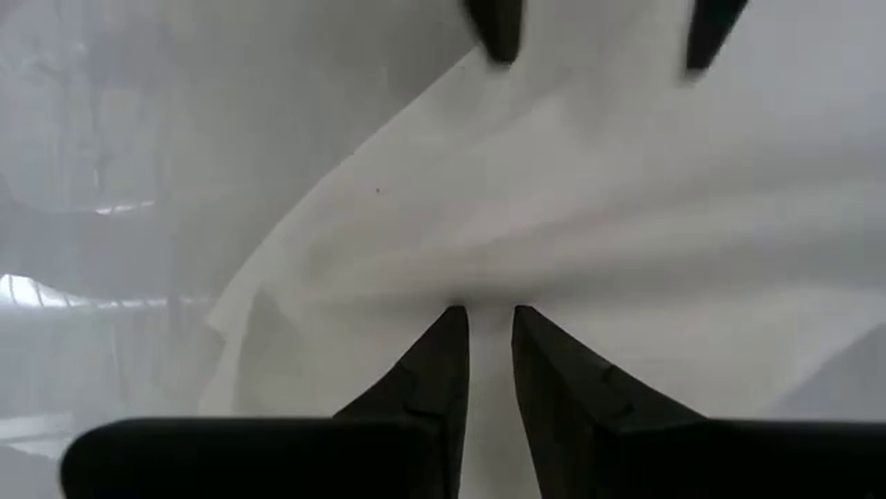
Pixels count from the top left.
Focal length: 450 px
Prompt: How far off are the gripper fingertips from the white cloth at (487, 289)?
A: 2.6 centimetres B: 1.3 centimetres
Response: A

